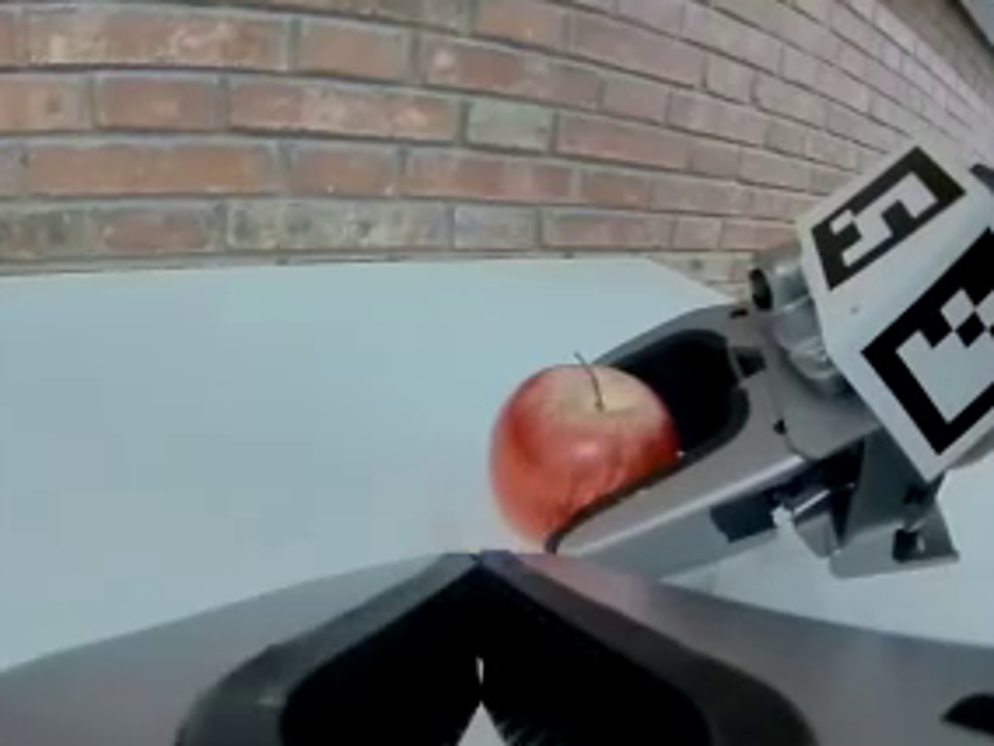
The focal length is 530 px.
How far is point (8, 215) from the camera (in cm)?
38.7
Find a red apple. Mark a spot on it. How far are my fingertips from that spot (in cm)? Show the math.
Where the fingertips would meet: at (516, 558), depth ≈ 11.0 cm
Red apple: at (579, 436), depth ≈ 19.9 cm
Ahead = object depth - fingertip depth = 19.9 - 11.0 = 8.9 cm
Right of the fingertips ≈ 3.0 cm
Down from the fingertips ≈ -0.7 cm
Total distance = √(ahead² + right² + down²) = √(8.9² + 3.0² + (-0.7)²) = 9.4 cm
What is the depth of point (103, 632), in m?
0.149
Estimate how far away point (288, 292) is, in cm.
47.2
